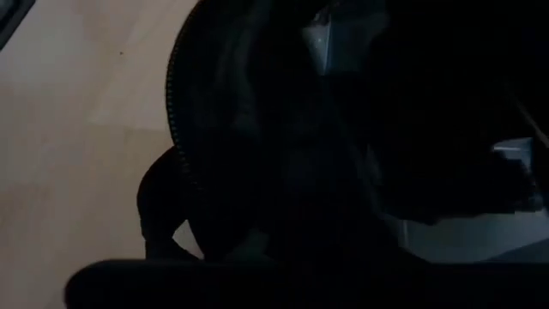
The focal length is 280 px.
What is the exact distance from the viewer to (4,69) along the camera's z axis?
120mm

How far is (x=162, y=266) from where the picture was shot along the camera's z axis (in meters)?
0.035

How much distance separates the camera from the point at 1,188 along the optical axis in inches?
4.02

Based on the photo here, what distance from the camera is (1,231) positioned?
3.81 inches

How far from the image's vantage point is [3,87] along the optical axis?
0.117 m
